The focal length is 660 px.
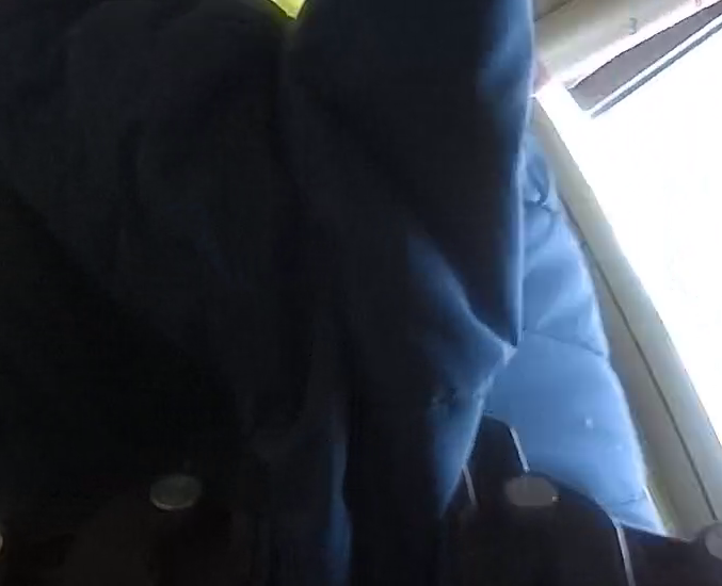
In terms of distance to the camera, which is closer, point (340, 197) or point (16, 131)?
point (340, 197)

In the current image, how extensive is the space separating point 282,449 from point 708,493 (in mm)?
678

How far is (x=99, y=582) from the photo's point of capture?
6.8 cm

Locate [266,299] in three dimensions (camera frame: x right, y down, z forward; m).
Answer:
(-0.015, 0.001, 0.101)

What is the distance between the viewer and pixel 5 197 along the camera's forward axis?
127mm

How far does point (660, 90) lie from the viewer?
3.652 feet

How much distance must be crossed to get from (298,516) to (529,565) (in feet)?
0.111

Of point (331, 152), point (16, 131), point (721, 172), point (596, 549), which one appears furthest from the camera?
point (721, 172)

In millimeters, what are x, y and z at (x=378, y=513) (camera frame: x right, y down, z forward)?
(3, 34, 97)

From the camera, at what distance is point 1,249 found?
0.411 feet

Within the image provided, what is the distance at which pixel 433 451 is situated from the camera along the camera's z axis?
9.5cm

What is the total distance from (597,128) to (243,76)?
122.0 cm

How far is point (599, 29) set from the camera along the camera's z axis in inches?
26.70

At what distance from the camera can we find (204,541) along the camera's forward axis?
8.5 centimetres

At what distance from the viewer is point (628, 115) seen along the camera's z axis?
1.156m

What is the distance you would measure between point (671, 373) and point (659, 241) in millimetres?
513

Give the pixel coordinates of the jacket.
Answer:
(144, 167)

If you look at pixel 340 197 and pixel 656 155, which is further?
pixel 656 155
